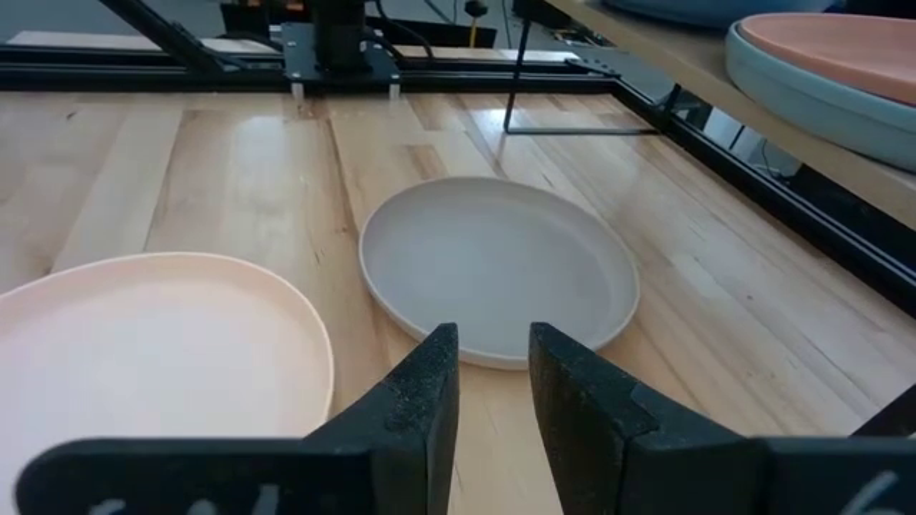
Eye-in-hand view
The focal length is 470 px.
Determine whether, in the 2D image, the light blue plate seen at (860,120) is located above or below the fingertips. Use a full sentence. In the 2D image, the light blue plate seen at (860,120) is above the fingertips.
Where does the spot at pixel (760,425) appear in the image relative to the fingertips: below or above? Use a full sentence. In the image, the spot at pixel (760,425) is below the fingertips.
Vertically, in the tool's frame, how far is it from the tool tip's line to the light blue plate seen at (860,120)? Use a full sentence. Relative to where the jaws point in the wrist view, the light blue plate seen at (860,120) is 4.4 cm up.
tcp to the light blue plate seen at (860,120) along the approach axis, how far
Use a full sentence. The forward offset of the light blue plate seen at (860,120) from the gripper's fingertips along the gripper's axis is 8.0 cm.
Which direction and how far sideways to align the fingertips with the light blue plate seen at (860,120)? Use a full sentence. The side-to-side move that centers the gripper on the light blue plate seen at (860,120) is 13.7 cm right.
